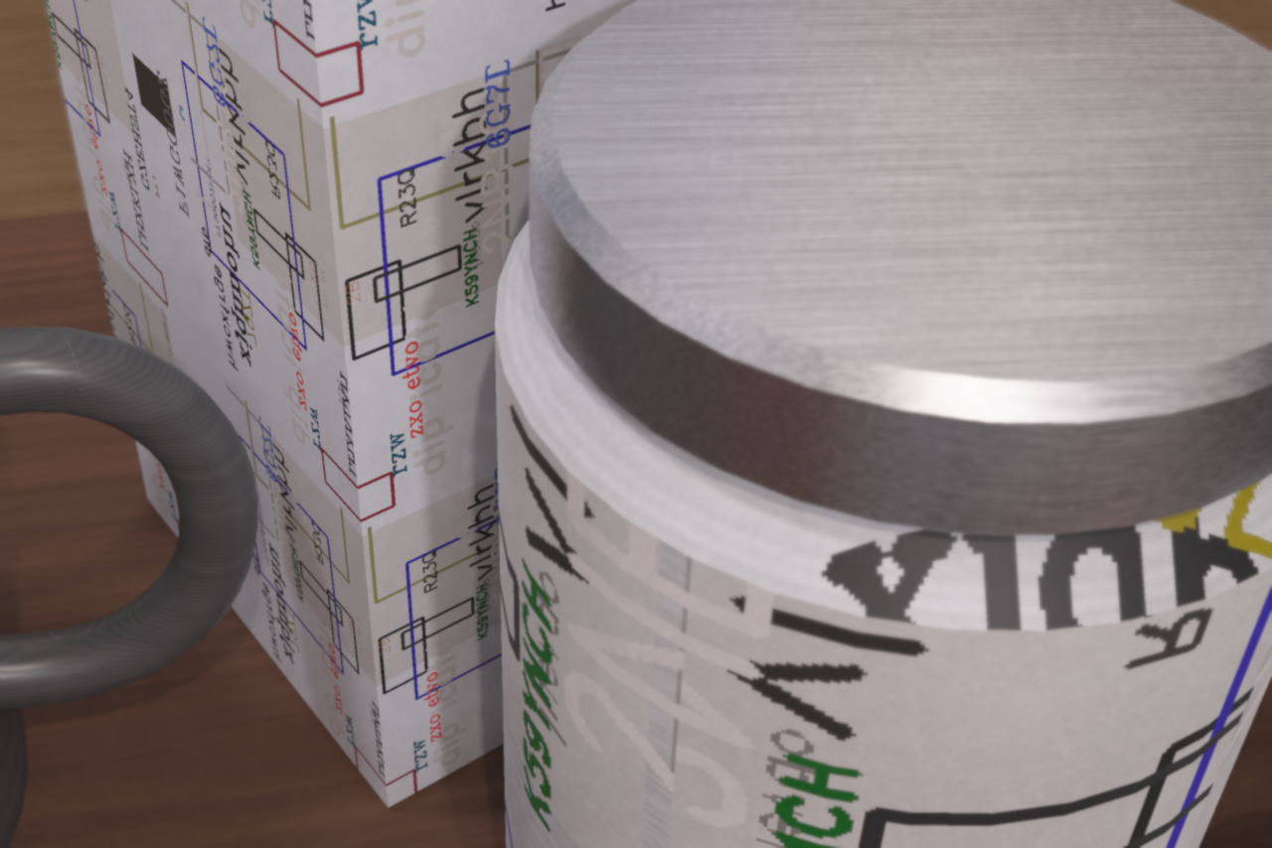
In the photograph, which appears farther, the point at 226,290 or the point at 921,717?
the point at 226,290

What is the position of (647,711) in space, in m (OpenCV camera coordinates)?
(0.001, 0.025, 0.148)

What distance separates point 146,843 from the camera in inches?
9.09

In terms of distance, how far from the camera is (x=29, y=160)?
1.876 m

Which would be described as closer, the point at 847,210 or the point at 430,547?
the point at 847,210

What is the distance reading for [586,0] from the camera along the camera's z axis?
177mm

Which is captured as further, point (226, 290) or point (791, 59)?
point (226, 290)

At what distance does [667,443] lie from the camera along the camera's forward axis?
13.6 cm

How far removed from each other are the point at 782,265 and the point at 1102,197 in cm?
2.9

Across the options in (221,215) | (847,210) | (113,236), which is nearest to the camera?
(847,210)

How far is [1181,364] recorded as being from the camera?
12.1 cm

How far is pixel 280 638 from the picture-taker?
0.812 ft

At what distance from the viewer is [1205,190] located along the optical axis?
13.9 centimetres

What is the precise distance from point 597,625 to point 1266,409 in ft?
0.189

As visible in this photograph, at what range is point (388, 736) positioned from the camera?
8.92 inches

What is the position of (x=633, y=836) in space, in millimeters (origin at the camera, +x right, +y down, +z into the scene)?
(0, 39, 161)

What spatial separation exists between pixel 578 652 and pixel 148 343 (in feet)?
0.384

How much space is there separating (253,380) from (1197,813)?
0.121 metres

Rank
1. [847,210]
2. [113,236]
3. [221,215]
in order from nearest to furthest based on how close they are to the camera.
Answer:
[847,210] → [221,215] → [113,236]

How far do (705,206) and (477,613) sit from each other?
0.102m

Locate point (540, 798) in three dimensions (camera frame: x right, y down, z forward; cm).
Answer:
(-1.0, 3.9, 17.6)

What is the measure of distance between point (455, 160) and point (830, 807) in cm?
7.8

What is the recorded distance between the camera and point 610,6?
0.180 meters
